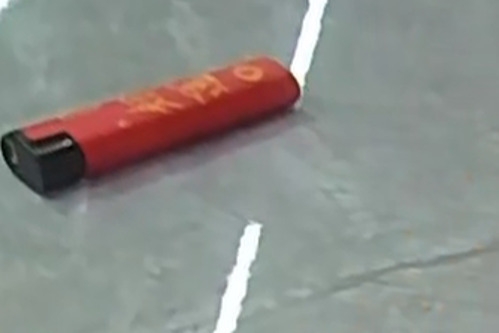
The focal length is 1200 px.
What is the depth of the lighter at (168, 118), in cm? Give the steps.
Edges: (10, 170), (292, 76)
True span ≈ 7.3 cm
Span in pixels = √((292 - 10)² + (170 - 76)²) = 297 px
Distance from the camera = focal length × true span / span in pixels = 1200 × 7.3 / 297 = 29.5 cm
